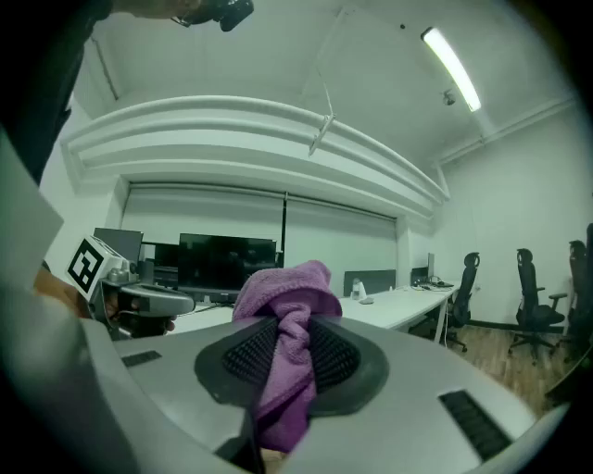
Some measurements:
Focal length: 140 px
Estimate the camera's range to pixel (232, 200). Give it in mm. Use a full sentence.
Pixel (232, 200) has a depth from the camera of 1231mm.
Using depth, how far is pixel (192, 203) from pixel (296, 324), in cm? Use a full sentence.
Between pixel (192, 203) and pixel (296, 324), the distance is 145.9cm.
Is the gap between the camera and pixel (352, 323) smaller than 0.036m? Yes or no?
No
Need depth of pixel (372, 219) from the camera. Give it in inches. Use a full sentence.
Pixel (372, 219) appears at a camera distance of 69.7in.
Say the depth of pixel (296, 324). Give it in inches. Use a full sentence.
From the viewpoint of this photo, pixel (296, 324) is 3.6in away.
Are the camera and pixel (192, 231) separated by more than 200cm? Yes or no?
No
